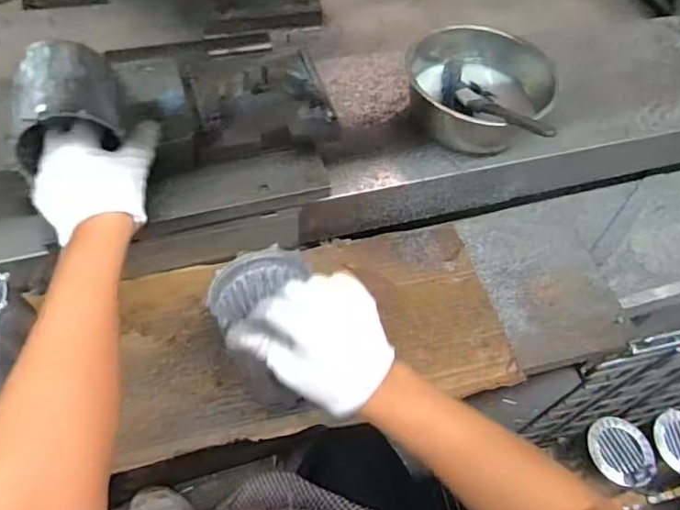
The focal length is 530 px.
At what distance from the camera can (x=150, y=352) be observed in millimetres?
560

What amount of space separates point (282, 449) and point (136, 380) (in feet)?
2.253

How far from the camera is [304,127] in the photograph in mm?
594

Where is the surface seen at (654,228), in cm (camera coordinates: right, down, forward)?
(49.2, -4.2, 81.2)

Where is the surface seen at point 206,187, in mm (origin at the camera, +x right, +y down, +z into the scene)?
(-138, -71, 561)

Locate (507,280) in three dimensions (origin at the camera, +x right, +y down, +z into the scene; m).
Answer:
(0.203, 0.030, 0.640)

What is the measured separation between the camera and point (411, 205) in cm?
68.6

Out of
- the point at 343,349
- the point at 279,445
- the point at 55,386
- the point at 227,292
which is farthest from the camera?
the point at 279,445

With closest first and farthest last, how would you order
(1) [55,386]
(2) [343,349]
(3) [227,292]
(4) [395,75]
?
(1) [55,386]
(2) [343,349]
(3) [227,292]
(4) [395,75]

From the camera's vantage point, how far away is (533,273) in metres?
0.648

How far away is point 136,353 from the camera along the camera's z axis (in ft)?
1.832

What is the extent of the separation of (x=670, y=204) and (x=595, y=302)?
335 mm

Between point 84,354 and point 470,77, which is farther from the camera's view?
point 470,77

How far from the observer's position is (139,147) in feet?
1.643

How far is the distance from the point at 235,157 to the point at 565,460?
628mm

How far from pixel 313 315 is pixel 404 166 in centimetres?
30.7

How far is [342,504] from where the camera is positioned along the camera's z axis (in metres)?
0.638

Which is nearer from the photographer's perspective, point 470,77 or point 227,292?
point 227,292

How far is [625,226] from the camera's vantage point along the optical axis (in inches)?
31.51

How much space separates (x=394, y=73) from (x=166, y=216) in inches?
15.58

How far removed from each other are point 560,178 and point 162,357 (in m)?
0.581

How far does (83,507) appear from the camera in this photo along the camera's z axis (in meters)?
0.336

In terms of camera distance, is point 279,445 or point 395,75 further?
point 279,445
